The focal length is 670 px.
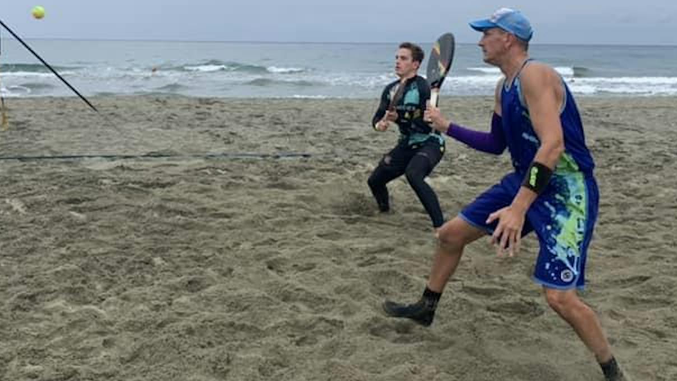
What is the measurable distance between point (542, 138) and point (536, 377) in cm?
107

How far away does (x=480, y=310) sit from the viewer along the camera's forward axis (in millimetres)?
3589

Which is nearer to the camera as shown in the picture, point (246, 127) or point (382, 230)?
point (382, 230)

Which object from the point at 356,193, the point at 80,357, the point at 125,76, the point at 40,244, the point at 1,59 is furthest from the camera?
the point at 1,59

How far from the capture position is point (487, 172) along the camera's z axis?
6.98 meters

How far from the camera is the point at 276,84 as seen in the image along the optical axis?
76.8 ft

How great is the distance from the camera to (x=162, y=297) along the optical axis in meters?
3.54

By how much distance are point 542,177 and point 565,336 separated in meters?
1.14

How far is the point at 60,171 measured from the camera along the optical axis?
6.09 meters

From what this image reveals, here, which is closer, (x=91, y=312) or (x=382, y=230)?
(x=91, y=312)

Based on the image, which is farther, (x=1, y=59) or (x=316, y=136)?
(x=1, y=59)

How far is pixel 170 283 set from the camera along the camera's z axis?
371cm

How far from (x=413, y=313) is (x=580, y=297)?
3.55ft

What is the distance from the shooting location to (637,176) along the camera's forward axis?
677cm

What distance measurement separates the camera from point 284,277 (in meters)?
3.87

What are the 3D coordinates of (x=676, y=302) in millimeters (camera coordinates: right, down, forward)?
(1776, 581, 3773)

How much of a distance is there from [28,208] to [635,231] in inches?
175

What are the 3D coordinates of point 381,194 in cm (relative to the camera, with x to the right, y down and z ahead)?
(32, 2, 527)

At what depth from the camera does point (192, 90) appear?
66.9 feet

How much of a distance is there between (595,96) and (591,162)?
18.5 metres

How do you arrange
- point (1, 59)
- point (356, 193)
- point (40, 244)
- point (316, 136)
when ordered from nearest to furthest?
point (40, 244), point (356, 193), point (316, 136), point (1, 59)

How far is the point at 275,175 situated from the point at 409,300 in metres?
2.92

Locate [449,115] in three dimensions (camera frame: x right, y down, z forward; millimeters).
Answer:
(1986, -1367, 12315)
